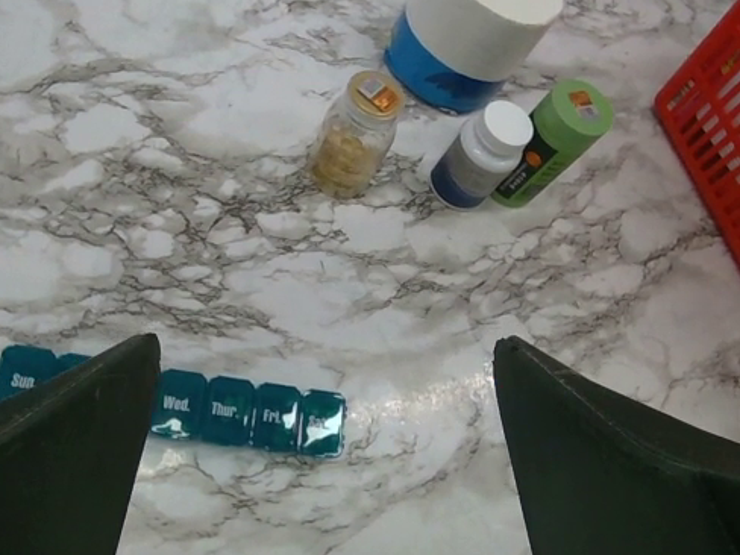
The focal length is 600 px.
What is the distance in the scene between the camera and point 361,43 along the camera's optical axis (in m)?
0.527

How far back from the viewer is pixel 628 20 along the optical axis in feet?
2.177

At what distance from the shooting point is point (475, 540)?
0.391 m

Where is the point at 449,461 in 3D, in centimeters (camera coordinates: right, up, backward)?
(5.4, -12.5, -40.5)

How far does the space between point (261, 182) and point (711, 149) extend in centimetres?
41.7

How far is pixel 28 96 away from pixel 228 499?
312 millimetres

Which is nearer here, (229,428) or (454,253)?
(229,428)

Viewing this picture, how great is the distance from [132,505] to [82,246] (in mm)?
167

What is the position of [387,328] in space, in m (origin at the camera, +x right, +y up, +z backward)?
(0.012, -0.036, -0.429)

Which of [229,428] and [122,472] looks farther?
[229,428]

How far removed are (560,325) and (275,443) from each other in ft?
0.817

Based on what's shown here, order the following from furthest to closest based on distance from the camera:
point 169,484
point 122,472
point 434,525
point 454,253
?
point 454,253 > point 434,525 > point 169,484 > point 122,472

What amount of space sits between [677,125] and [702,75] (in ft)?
0.178

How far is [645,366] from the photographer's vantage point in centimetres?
48.7

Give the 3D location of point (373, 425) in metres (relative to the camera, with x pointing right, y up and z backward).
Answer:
(0.002, -0.099, -0.399)

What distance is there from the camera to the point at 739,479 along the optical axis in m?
0.062

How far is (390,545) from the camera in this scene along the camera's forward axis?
373mm

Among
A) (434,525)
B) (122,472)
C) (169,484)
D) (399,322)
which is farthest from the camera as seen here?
(399,322)

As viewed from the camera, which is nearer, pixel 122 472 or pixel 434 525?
pixel 122 472

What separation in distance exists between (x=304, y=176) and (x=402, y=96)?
0.348 ft

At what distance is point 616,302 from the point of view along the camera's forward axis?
0.503 metres

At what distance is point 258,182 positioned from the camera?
0.441m

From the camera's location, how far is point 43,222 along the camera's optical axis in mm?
381
